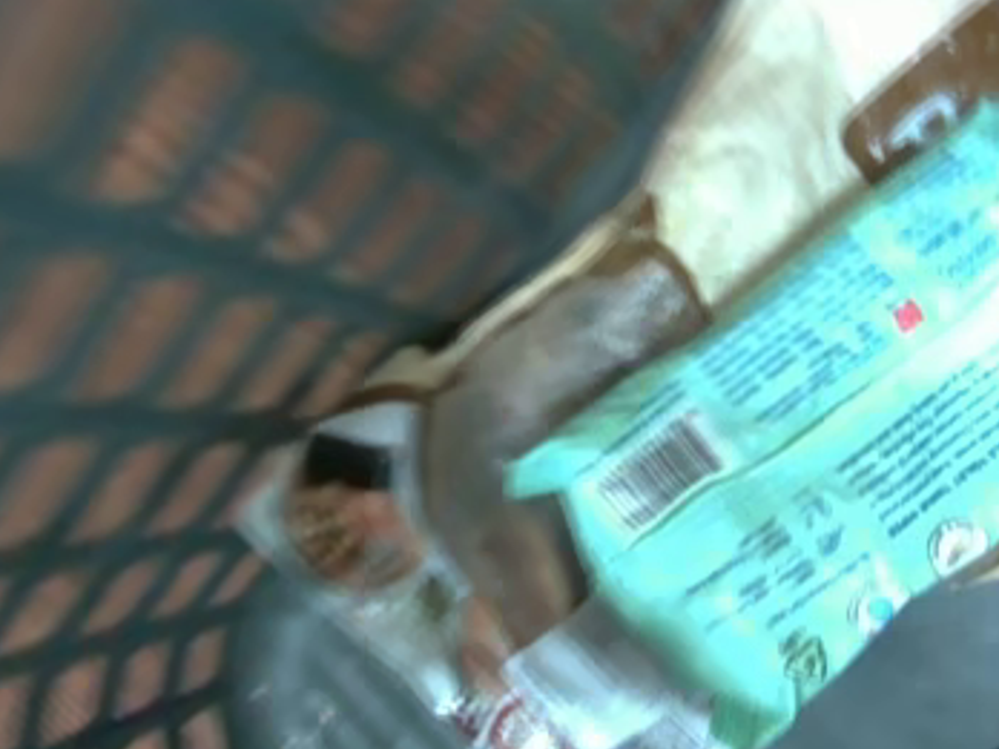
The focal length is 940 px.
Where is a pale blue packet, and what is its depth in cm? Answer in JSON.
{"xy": [937, 374], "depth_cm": 19.1}
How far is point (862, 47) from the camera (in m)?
0.215
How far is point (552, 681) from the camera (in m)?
0.231
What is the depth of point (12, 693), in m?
0.212
